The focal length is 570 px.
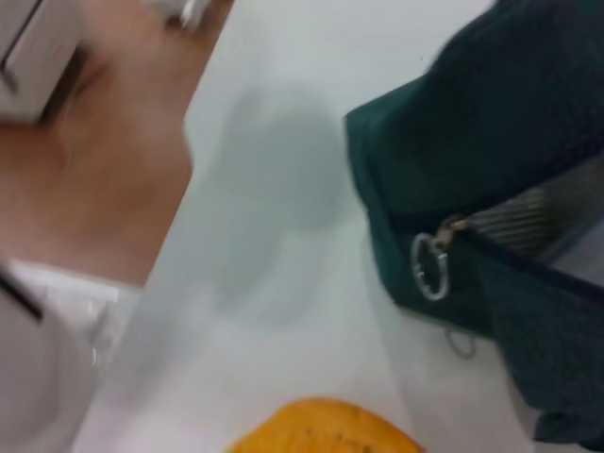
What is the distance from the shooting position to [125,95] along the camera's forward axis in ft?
4.119

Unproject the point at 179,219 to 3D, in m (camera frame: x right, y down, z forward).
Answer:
(-0.085, -0.007, 0.381)

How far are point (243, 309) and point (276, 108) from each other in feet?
0.531

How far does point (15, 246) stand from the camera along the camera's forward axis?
1.073 m

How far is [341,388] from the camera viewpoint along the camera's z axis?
1.065ft

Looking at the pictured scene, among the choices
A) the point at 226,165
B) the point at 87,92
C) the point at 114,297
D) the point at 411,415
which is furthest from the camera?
the point at 87,92

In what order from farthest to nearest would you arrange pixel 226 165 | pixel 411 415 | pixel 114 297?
pixel 114 297, pixel 226 165, pixel 411 415

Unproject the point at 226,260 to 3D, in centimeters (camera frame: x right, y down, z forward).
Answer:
(-5.2, 2.0, 36.4)

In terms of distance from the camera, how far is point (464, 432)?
315mm

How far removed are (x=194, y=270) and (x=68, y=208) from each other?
85.6cm

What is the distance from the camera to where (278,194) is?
38.8 cm

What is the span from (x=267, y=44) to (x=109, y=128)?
84.9cm

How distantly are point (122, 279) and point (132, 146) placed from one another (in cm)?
29.8

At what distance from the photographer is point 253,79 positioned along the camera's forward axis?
17.36 inches

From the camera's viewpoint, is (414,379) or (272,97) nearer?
(414,379)

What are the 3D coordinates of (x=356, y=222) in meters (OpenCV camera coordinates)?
(0.032, -0.005, 0.375)

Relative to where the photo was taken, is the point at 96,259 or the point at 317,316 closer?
the point at 317,316

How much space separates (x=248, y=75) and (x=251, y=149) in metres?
0.070

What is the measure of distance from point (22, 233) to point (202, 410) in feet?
2.995

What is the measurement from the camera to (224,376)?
32.7cm

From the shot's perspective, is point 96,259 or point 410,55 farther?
point 96,259

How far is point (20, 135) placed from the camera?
1198mm

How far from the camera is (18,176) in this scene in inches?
45.28
